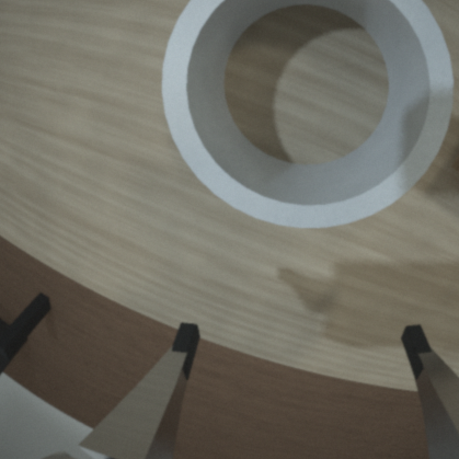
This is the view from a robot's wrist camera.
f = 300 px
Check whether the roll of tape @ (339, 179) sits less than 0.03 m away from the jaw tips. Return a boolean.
false
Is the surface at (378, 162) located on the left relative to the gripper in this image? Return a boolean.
false
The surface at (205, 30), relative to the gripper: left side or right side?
left
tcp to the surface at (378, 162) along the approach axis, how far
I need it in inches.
1.1 in
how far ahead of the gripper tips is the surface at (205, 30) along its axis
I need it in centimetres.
2.1 cm
